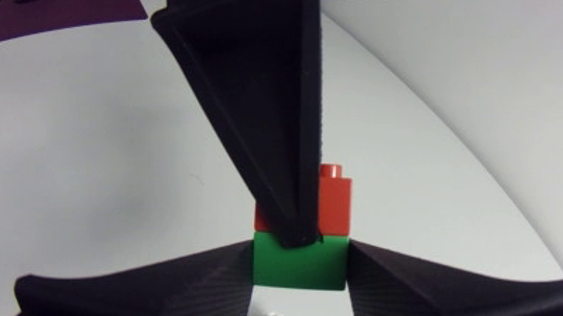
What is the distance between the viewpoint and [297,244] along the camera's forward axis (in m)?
0.098

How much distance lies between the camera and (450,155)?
555 millimetres

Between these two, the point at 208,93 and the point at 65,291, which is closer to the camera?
the point at 65,291

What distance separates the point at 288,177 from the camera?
0.316 feet

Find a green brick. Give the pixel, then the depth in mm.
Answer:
(299, 261), 102 mm

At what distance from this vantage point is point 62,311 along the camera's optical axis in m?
0.037

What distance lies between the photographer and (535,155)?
49.2 cm

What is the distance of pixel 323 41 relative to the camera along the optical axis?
2.357 ft

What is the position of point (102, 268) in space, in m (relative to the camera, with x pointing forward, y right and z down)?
(0.234, -0.156, 0.093)

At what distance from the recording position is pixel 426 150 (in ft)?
1.765

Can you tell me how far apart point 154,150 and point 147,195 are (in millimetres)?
62

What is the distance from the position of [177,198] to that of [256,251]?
0.753 ft

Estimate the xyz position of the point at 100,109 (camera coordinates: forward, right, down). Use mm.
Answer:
(354, -227, -61)

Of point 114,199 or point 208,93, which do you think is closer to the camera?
point 208,93

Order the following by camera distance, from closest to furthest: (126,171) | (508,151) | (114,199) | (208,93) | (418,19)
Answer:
(208,93)
(114,199)
(126,171)
(508,151)
(418,19)

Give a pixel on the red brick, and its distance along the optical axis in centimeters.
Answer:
[335, 196], 10.3 centimeters

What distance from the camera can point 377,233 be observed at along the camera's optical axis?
364 mm

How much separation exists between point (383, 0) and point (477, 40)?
0.901ft

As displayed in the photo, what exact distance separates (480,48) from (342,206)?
641 mm
